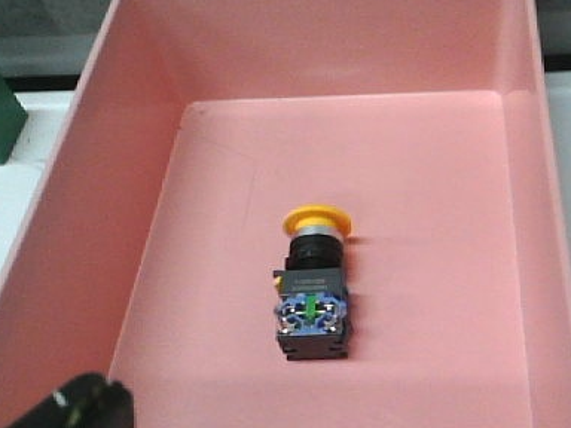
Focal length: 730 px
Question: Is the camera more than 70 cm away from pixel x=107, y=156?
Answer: no

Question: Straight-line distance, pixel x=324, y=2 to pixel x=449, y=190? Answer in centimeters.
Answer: about 13.4 cm

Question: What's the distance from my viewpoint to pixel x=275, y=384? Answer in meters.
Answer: about 0.376 m

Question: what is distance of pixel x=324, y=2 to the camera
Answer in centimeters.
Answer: about 43.3 cm

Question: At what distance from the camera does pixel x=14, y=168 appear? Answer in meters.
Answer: about 0.514 m

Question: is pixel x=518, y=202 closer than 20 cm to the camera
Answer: no

